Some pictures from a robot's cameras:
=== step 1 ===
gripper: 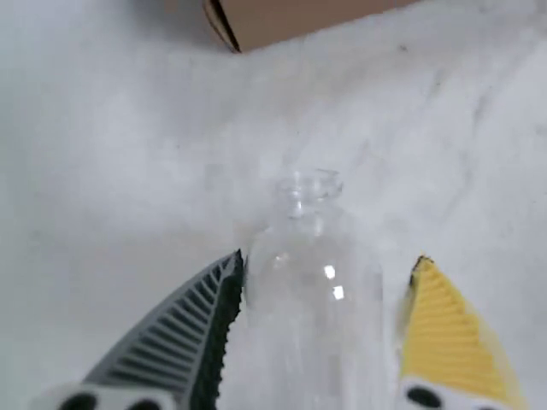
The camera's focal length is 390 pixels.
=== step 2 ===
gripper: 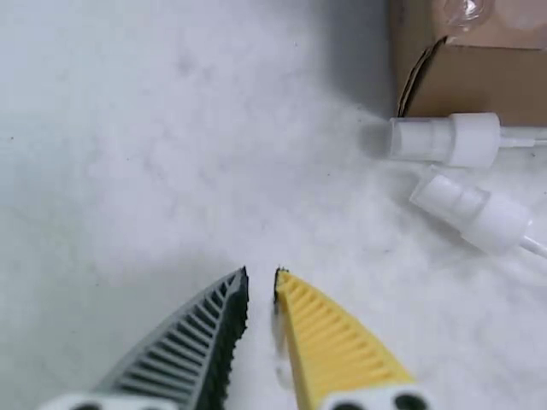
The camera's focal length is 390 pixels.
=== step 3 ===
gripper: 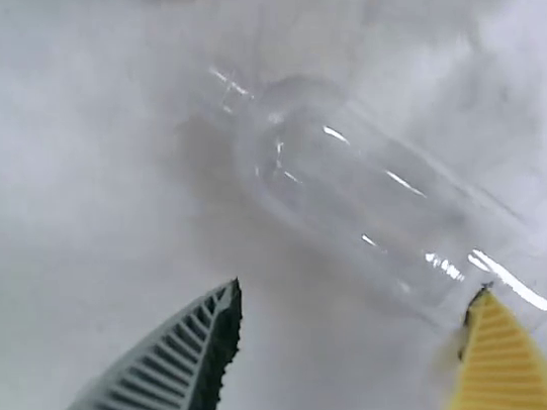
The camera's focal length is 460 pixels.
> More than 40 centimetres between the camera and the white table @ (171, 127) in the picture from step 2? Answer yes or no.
No.
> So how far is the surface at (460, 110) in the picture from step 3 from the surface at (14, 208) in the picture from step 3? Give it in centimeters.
15.5 centimetres.
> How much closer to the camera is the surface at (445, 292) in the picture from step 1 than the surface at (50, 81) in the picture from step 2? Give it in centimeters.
9.3 centimetres.
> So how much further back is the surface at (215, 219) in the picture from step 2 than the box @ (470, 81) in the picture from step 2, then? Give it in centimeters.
2.4 centimetres.
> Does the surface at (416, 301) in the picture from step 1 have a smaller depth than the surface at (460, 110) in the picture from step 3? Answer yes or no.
Yes.
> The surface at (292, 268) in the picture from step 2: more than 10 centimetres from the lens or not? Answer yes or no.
Yes.
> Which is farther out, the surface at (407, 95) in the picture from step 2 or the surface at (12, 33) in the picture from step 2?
The surface at (12, 33) in the picture from step 2.
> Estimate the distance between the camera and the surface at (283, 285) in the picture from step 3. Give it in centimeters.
15.9 centimetres.
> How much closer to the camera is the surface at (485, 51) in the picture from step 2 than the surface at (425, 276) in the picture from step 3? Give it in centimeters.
3.1 centimetres.
